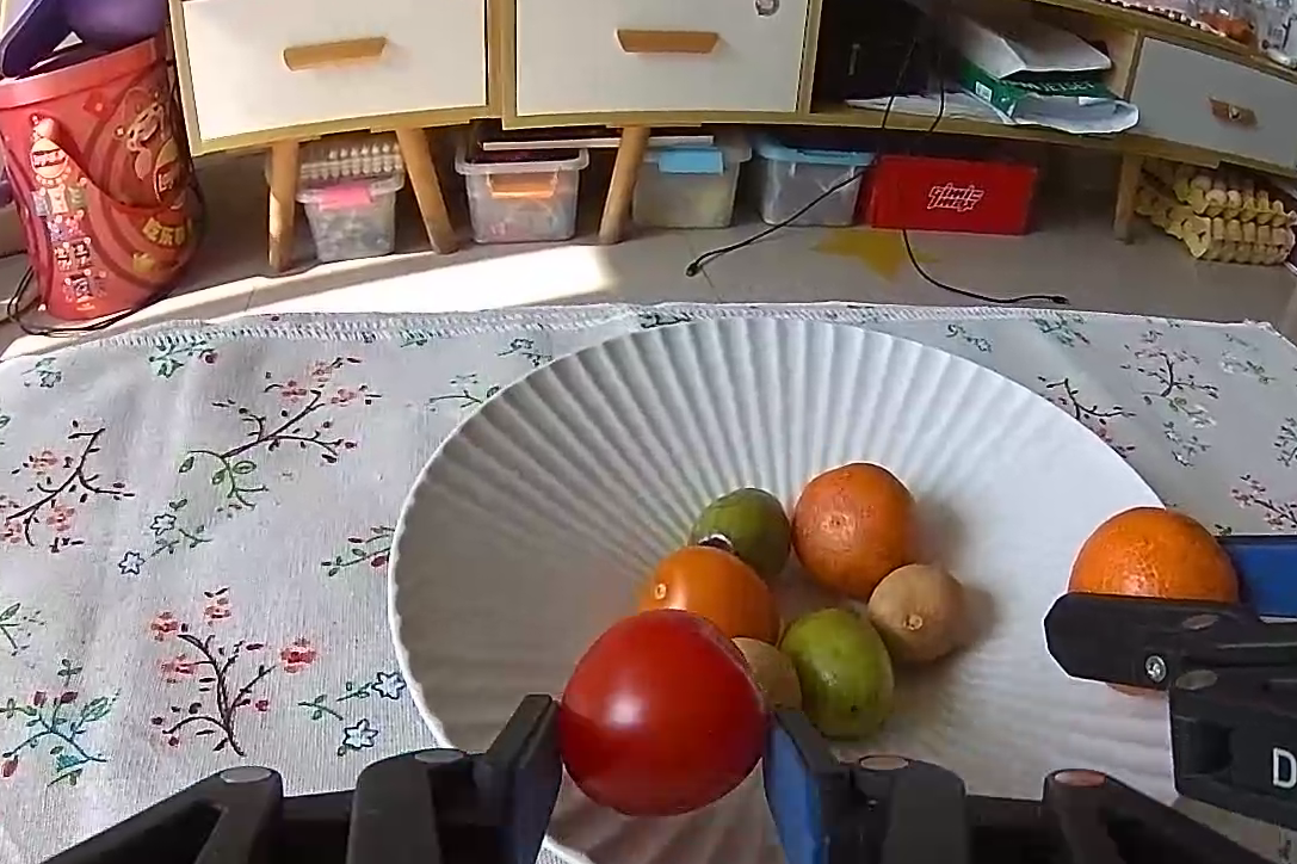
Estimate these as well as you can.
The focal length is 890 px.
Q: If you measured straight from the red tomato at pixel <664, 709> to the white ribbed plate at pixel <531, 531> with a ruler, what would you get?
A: It comes to 10.6 centimeters.
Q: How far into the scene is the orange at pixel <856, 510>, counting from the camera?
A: Close to 23.3 centimeters.
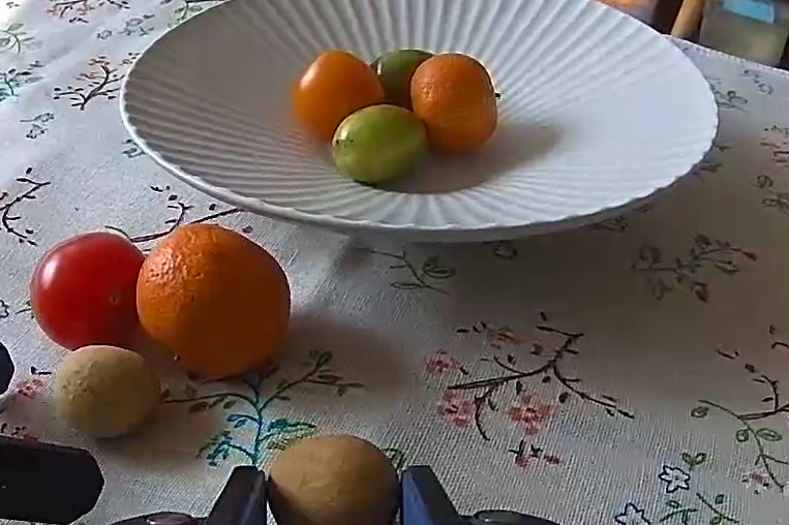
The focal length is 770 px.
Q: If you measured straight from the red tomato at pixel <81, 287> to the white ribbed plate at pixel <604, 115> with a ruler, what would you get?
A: It comes to 19.2 centimeters.
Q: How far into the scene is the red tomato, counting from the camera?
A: Close to 20.4 centimeters.
